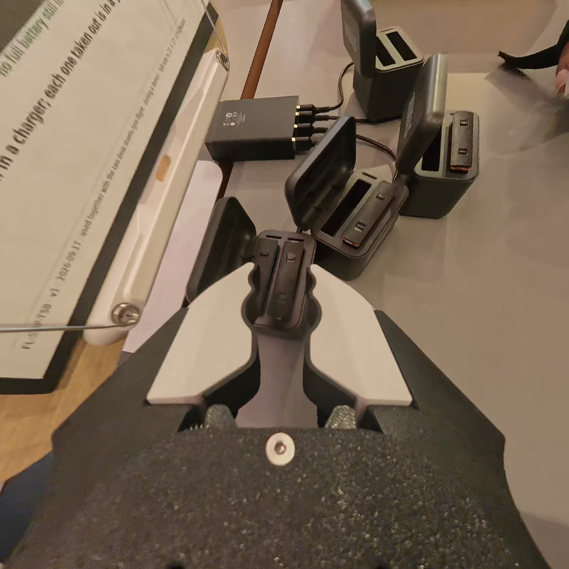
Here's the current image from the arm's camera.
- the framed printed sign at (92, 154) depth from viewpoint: 12 cm.
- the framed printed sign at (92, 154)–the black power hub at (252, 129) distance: 19 cm.
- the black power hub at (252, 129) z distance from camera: 26 cm.
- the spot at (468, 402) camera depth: 6 cm.
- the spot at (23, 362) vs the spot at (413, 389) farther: The spot at (23, 362).
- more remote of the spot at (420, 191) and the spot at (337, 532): The spot at (420, 191).
